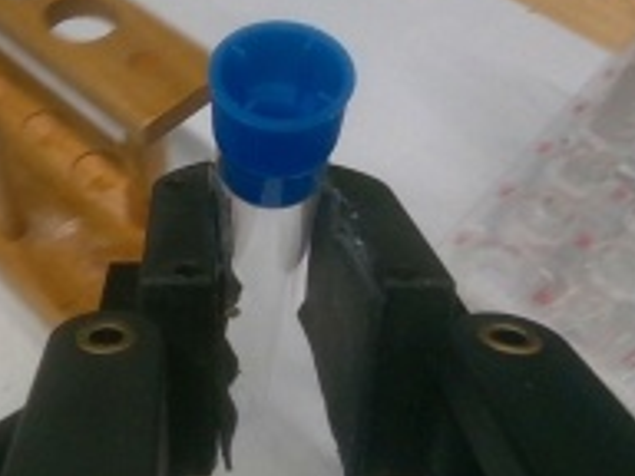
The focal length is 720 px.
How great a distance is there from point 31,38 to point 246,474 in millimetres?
145

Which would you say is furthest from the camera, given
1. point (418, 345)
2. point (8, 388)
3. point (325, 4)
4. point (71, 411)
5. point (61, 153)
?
point (325, 4)

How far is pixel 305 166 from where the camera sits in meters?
0.07

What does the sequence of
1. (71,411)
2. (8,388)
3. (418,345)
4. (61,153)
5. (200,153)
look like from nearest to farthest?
(71,411) → (418,345) → (8,388) → (61,153) → (200,153)

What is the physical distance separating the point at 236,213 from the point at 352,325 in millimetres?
18

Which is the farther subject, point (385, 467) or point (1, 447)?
point (385, 467)

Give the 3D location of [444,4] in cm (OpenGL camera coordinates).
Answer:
(6.5, 12.2, -38.3)

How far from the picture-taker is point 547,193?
0.711ft

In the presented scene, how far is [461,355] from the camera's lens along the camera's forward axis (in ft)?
0.24

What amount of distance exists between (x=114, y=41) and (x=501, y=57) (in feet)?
0.73

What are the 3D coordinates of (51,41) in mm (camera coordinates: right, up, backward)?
(-76, 56, -194)

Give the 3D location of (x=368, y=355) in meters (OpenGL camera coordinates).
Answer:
(0.005, -0.012, -0.080)

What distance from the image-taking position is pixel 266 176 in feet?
0.25

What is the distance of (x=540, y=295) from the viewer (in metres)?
0.20

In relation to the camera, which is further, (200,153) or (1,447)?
(200,153)

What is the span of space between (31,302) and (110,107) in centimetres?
7.9

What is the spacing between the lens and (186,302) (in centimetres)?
7.5

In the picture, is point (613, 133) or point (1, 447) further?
point (613, 133)

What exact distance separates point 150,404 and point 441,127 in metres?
0.28

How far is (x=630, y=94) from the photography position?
0.22 metres

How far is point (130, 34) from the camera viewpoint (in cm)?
20.2

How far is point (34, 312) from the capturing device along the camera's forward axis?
233 mm
